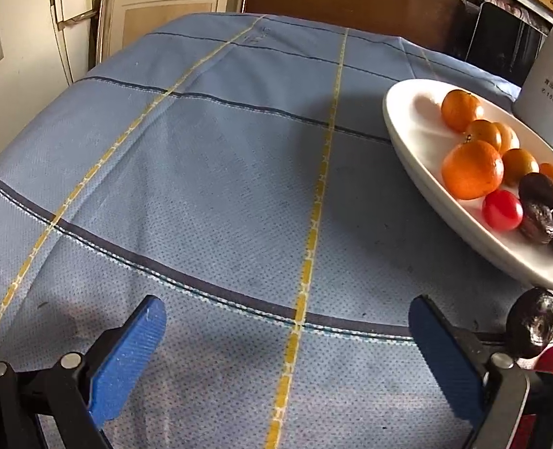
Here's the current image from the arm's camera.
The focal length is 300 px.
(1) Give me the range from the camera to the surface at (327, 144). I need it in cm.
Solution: 22.1
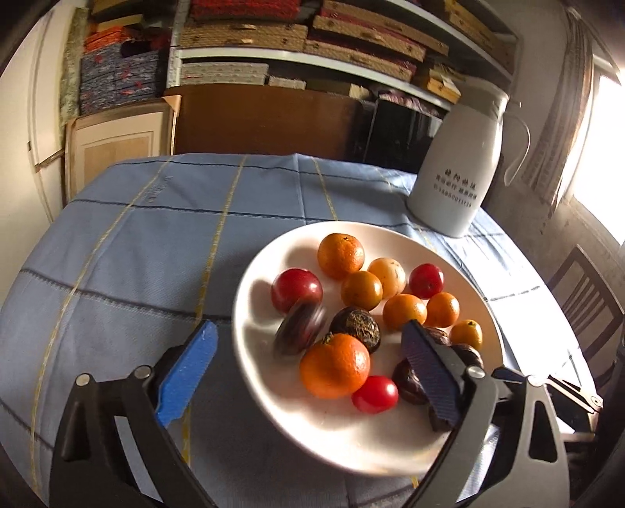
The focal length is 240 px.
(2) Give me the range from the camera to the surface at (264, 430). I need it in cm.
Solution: 13.0
